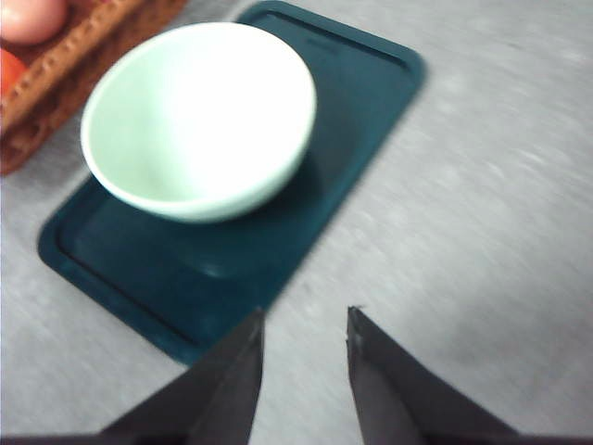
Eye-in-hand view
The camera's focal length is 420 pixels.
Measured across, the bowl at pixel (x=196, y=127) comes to 13.3 centimetres.
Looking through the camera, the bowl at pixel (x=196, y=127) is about 29.0 centimetres away.
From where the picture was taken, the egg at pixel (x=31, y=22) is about 33.6 centimetres away.
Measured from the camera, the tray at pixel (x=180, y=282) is 26.0 centimetres away.
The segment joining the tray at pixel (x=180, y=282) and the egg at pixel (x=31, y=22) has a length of 25.5 centimetres.
